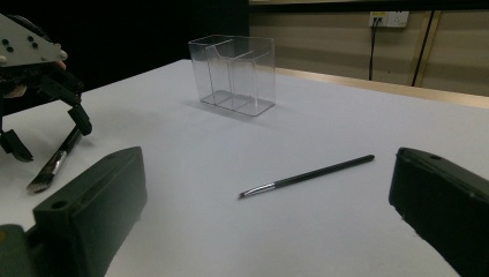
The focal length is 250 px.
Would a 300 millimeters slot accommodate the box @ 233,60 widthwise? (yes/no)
Yes

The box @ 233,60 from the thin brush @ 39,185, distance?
It's about 269 millimeters.

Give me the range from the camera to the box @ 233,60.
I'd say 342 millimeters.

